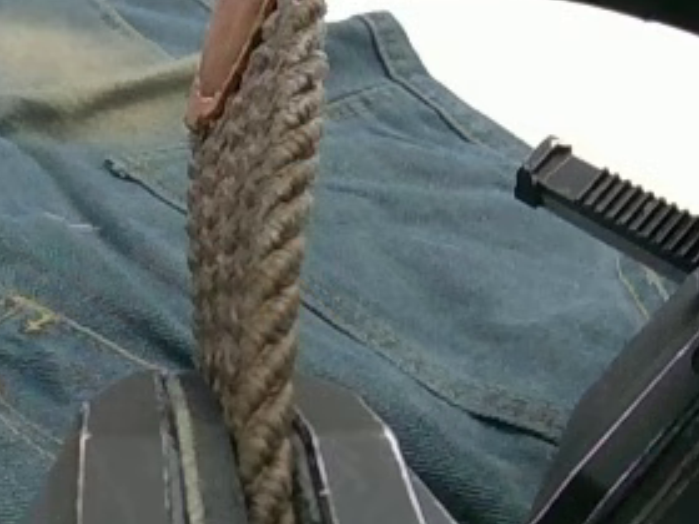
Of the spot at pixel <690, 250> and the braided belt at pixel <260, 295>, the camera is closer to the braided belt at pixel <260, 295>.
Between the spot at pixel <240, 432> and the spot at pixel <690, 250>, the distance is 142 millimeters.
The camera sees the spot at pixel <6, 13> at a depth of 477 millimeters.
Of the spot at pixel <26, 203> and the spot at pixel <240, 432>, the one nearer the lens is the spot at pixel <240, 432>.
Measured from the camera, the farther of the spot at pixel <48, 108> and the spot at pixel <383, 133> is the spot at pixel <383, 133>.
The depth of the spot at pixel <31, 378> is 235 millimeters.
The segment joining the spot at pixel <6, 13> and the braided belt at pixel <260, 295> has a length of 452 millimeters.
